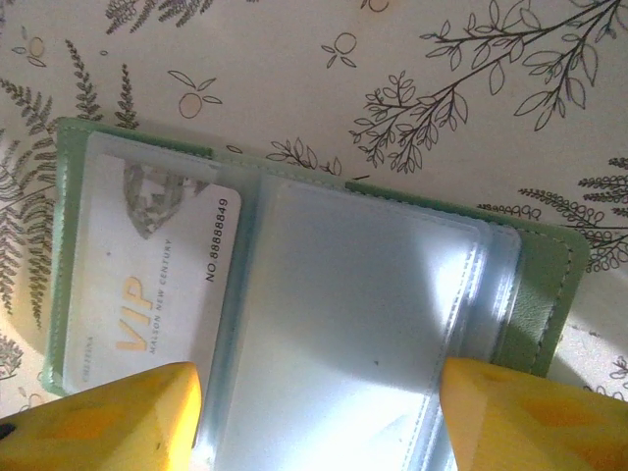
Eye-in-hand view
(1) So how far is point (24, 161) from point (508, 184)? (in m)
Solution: around 0.173 meters
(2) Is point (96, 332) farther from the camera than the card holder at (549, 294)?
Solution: yes
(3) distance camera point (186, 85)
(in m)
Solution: around 0.120 meters
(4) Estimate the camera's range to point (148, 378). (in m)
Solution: around 0.081 meters
